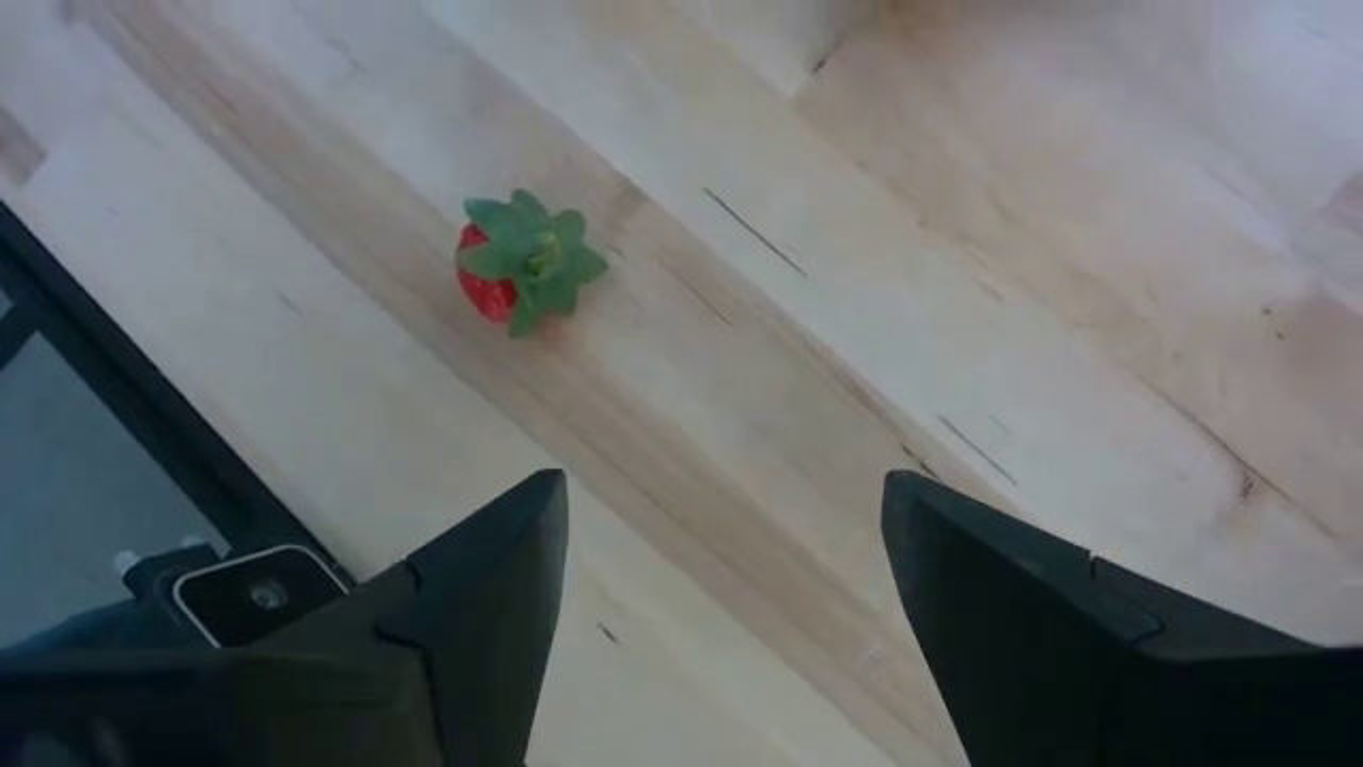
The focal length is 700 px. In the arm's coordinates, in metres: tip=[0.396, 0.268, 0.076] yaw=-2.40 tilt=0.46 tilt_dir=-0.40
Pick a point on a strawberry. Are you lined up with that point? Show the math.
Strawberry: at (527, 263)
Going straight down, the gripper lands at: (779, 471)
Error right in the picture ≈ -0.061 m
Error up in the picture ≈ 0.053 m
Picture right, in the arm's axes = (cos(yaw), sin(yaw)) = (cos(-2.40), sin(-2.40)) = (-0.737, -0.675)
Picture up, in the arm's axes = (-sin(yaw), cos(yaw)) = (0.675, -0.737)
Move = error right * picture right + error up * picture up = -0.061 * (-0.737, -0.675) + 0.053 * (0.675, -0.737) = (0.081, 0.002) m
Goal = tip + move = (0.396, 0.268) + (0.081, 0.002) = (0.477, 0.270) m
Distance to move = sqrt(0.081^2 + 0.002^2) = 0.081 m
Lined up (within 0.02 m)? 0.081 >= 0.02, so no
